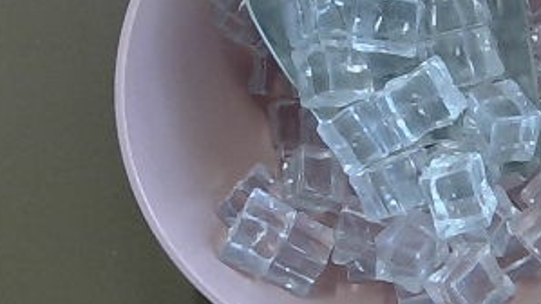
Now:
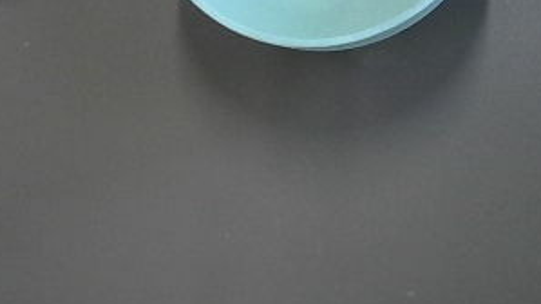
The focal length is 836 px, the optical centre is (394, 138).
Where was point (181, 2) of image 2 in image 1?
out of view
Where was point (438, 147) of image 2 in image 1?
out of view
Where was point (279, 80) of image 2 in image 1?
out of view
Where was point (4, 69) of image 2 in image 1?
out of view
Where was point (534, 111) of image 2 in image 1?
out of view
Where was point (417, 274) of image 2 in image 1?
out of view
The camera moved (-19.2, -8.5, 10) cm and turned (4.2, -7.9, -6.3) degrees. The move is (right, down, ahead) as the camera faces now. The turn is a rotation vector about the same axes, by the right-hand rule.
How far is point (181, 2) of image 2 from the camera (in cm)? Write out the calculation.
In image 1: out of view, so can't triangulate
Depth: about 37.4 cm
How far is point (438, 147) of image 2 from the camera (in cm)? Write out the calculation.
In image 1: out of view, so can't triangulate
Depth: about 34.5 cm
